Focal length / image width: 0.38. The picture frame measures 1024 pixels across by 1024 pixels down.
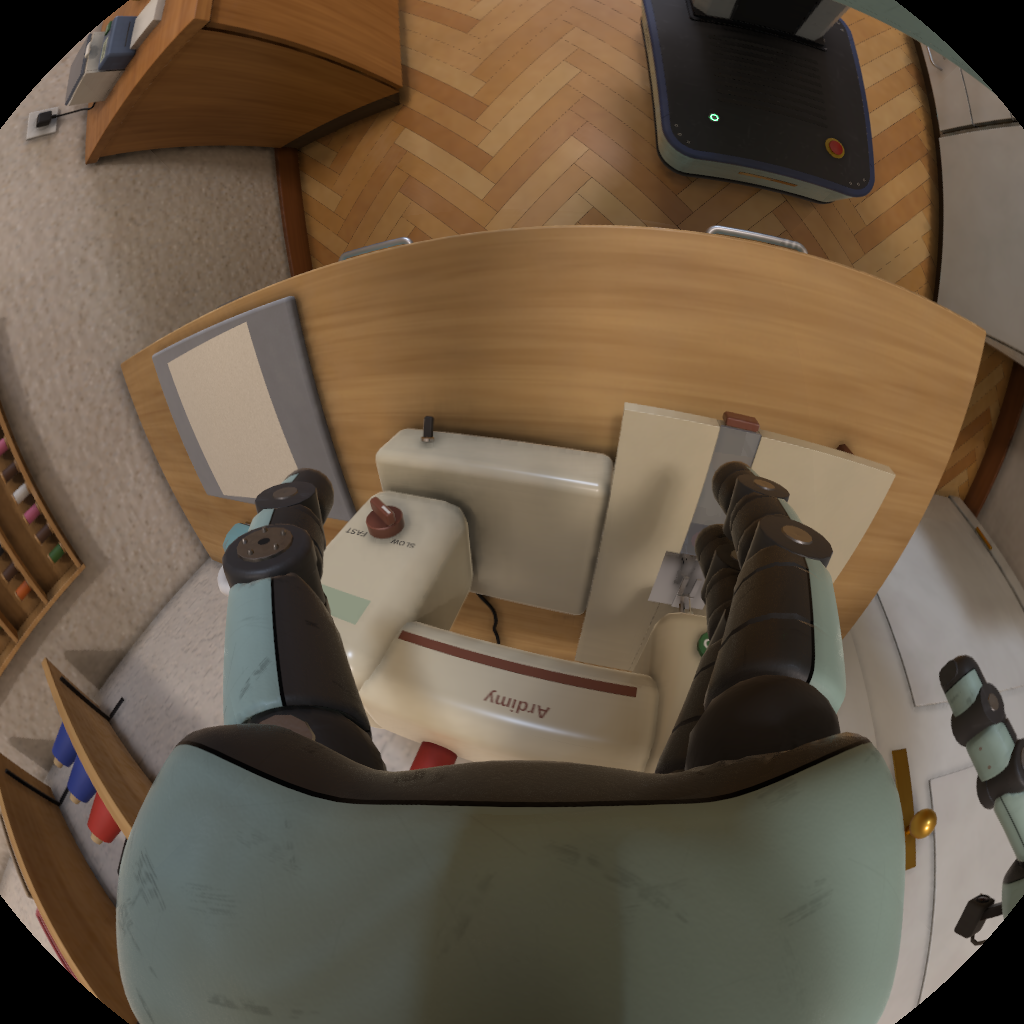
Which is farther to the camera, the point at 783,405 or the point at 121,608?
the point at 121,608

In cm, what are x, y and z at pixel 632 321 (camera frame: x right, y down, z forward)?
(10.0, -15.7, 28.1)

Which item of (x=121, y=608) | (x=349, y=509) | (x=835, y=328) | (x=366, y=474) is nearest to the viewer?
(x=835, y=328)

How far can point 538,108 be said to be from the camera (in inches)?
24.14

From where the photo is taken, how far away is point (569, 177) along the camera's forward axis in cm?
73.3

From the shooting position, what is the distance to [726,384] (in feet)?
0.94

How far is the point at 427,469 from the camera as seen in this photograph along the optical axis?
34.9 centimetres

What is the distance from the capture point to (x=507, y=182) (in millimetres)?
778

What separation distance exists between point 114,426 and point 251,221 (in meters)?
0.74

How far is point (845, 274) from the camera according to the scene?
187 mm

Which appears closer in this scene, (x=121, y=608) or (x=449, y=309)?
(x=449, y=309)

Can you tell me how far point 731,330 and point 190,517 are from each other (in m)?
1.17

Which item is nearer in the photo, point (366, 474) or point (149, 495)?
point (366, 474)

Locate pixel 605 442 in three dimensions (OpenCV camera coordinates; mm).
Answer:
(89, -66, 357)

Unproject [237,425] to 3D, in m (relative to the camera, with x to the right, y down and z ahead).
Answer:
(-0.419, -0.132, 0.474)

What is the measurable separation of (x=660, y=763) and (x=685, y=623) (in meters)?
0.20

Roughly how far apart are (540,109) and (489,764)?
123.5cm

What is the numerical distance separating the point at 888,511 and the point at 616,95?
110.5 cm

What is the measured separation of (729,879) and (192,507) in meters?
1.09

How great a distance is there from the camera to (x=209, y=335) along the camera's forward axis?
386 millimetres

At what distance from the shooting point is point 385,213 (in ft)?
2.94

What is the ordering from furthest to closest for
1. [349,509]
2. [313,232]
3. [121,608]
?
[313,232]
[121,608]
[349,509]

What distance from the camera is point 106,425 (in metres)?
0.53
